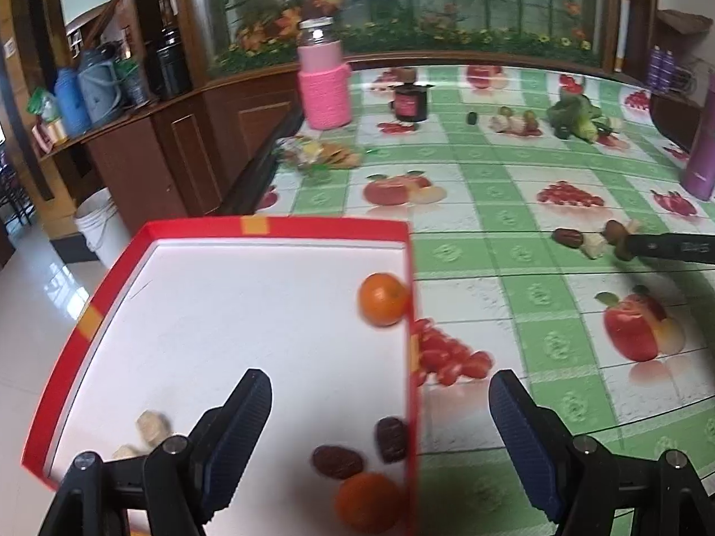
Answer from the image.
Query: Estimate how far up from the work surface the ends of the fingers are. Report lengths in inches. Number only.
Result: 3.2
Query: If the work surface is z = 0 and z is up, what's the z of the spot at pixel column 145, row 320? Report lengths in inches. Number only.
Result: 0.7
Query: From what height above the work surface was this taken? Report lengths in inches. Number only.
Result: 7.8
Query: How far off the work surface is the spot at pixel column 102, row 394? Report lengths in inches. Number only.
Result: 0.7
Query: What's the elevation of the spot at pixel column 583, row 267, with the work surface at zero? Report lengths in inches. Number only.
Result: 0.0
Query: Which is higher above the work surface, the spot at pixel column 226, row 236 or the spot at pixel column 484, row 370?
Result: spot at pixel column 226, row 236
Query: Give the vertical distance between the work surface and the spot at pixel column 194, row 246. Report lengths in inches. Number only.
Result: 0.7
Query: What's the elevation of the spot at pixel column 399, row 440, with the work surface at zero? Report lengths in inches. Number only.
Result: 0.7
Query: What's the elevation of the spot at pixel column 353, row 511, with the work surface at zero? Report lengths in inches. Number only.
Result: 1.1
